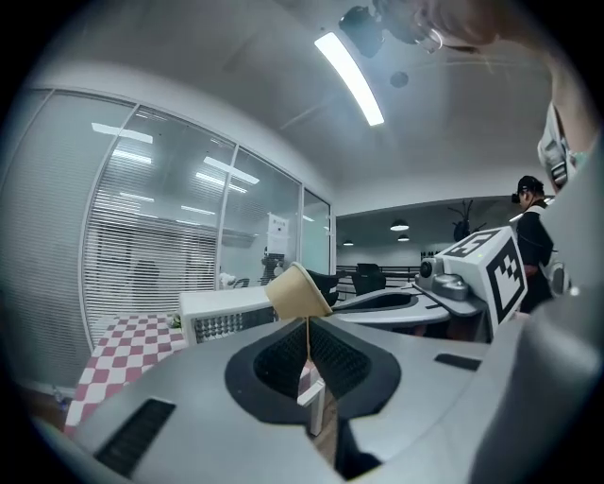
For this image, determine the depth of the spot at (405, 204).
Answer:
1878 mm.
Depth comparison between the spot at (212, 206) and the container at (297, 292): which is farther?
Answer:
The spot at (212, 206).
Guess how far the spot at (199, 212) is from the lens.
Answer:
1019 mm.
